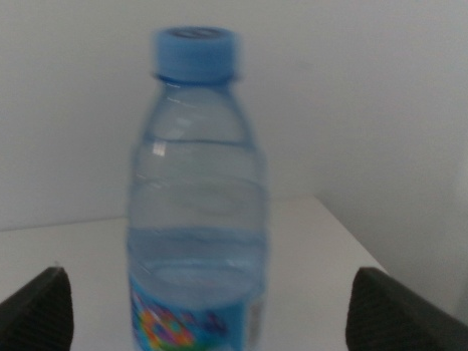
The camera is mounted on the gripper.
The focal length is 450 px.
To be in line with the blue cap, the fingertips should slide 2 mm left.
In the camera picture, the jaws need to travel toward the blue cap by going up.
The blue cap has a depth from the camera of 176 mm.
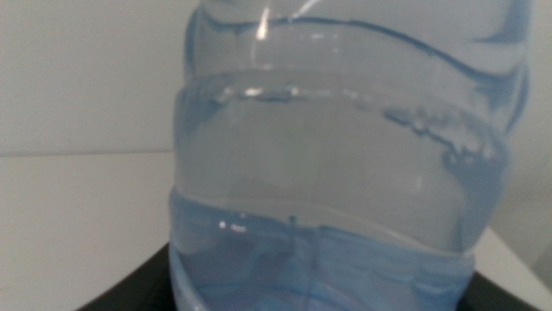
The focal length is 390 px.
To be in line with the bottle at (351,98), the fingertips should slide 46 mm right.
In the camera picture, the jaws need to travel toward the bottle by going up.
The bottle has a depth from the camera of 269 mm.
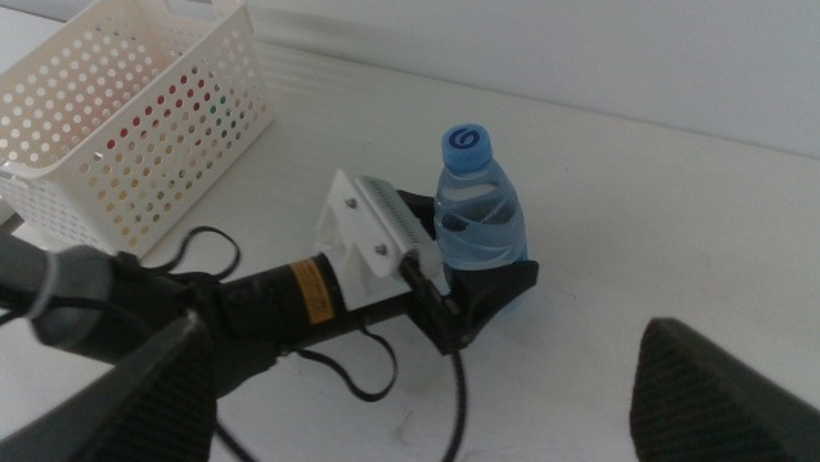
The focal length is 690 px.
To be in line with the bottle at (480,226), the fingertips should slide 57 mm right.
The bottle at (480,226) has a depth from the camera of 461 mm.
